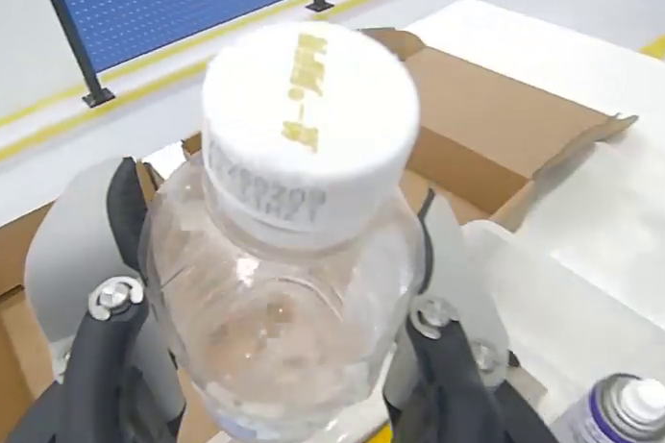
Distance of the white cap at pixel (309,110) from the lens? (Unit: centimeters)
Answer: ~7.6 cm.
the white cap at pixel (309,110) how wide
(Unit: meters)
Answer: ~0.035 m.
